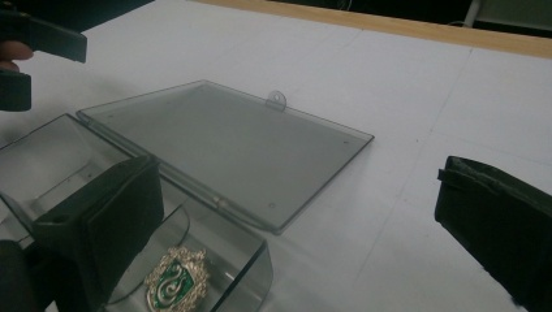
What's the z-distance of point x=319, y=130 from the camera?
22.6 cm
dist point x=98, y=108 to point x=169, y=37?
16.4 cm
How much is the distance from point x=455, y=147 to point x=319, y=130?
9.7 cm
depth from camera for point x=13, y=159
18.3 cm
